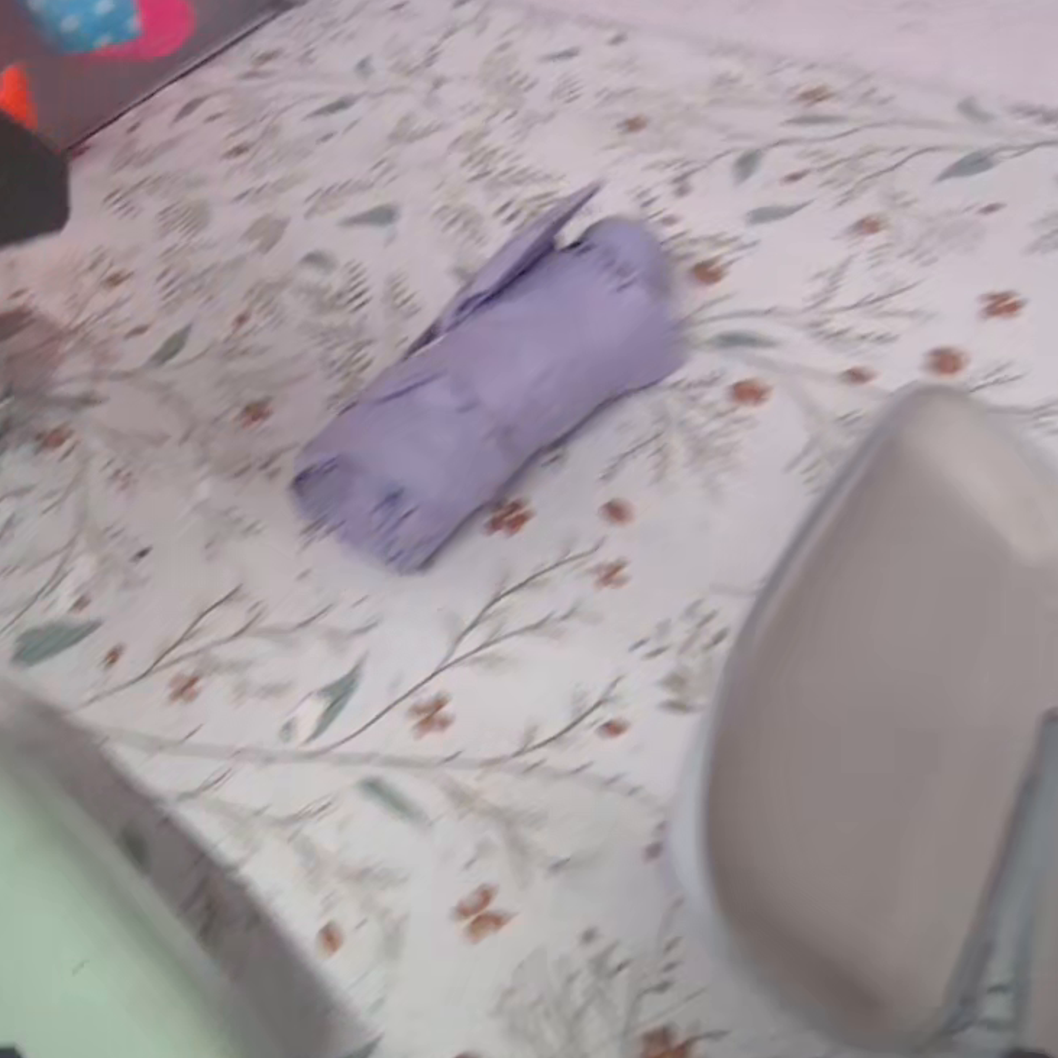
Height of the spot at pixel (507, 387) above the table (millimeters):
43
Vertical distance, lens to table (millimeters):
261
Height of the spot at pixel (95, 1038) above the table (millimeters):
45
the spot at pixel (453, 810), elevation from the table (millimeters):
0
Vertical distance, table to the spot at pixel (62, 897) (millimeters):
43
